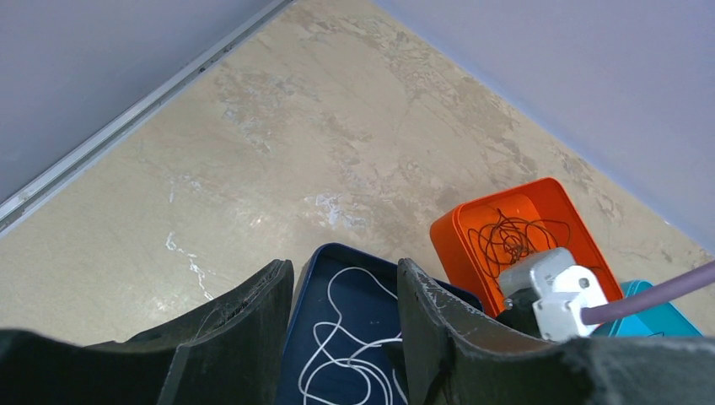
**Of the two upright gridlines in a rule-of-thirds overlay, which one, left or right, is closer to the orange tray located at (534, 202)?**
right

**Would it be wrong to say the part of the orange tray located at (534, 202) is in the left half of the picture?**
yes

